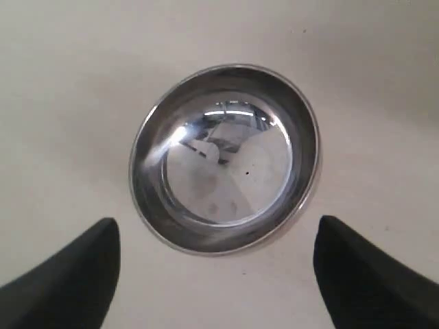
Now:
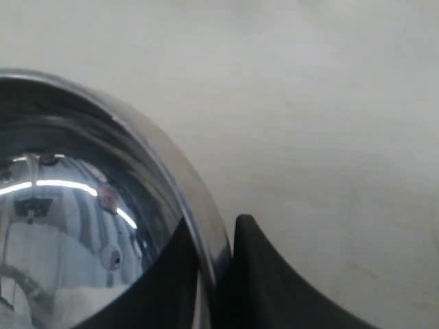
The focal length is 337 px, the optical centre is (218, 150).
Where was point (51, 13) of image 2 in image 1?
[416, 160]
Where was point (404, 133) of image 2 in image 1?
out of view
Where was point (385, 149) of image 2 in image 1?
out of view
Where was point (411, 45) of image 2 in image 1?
out of view
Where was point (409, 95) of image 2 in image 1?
out of view
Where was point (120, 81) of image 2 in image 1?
out of view
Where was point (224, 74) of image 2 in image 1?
out of view
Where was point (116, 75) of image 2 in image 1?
out of view
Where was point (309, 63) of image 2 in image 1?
out of view
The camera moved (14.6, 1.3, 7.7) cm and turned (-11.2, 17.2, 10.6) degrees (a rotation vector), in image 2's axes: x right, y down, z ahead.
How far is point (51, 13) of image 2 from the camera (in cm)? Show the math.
Match in image 1: (416, 160)
Lens distortion: small
Corrected for the turn = (416, 160) rotated by (11.2, -17.2, -10.6) degrees = (293, 72)
Shift in x = 293 − 51 = 242 px
Pixels from centre = 293 − 218 = 75 px
Depth = (focal length × move right − pixels from centre × move ahead) ÷ shift = (337 × 14.6 − 75 × 7.7) ÷ 242 = (4920.2 − 577.5) ÷ 242 = 4342.7 ÷ 242 = 17.9 cm
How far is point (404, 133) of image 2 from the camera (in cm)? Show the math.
Match in image 1: out of view, so can't triangulate
Depth by eye ≈ 14.6 cm
